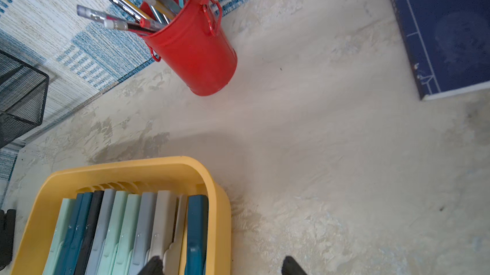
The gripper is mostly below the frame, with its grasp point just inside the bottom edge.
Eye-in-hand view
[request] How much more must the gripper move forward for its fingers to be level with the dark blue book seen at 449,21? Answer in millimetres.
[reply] 158 millimetres
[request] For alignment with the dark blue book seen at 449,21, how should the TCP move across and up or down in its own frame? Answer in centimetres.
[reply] right 21.3 centimetres, up 11.6 centimetres
